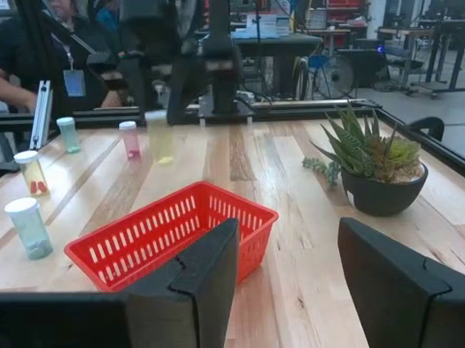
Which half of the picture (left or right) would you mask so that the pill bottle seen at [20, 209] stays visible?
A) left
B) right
B
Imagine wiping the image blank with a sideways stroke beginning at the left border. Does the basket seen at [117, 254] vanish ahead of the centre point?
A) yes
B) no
A
